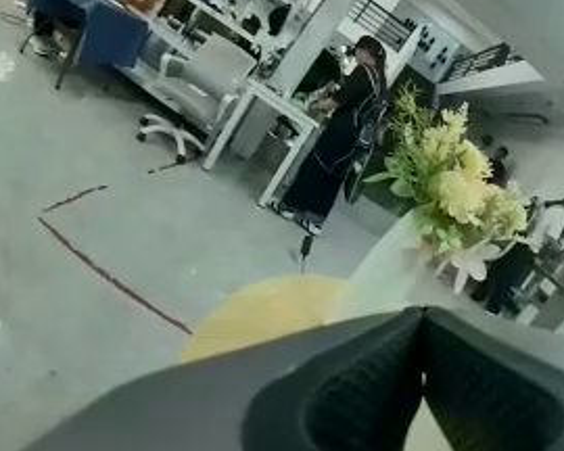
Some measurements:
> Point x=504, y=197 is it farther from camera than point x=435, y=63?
nope
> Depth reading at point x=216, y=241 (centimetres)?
about 181 cm
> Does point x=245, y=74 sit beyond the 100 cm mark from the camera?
yep
